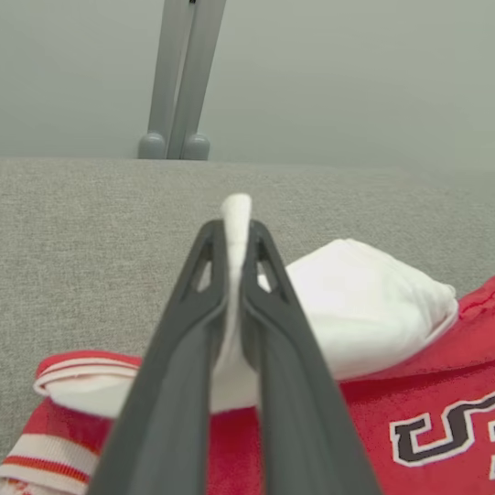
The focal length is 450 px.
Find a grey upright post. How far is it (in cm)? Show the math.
Pixel: (188, 33)
Edge pixels: (162, 22), (219, 31)
Span in the image = √((219 − 162)² + (31 − 22)²) = 58 px
True span ≈ 7.6 cm
Depth = focal length × true span ÷ span in the image = 450 × 7.6 ÷ 58 = 59.0 cm
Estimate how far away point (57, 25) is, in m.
0.53
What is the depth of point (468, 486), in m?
0.17
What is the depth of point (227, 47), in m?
0.61
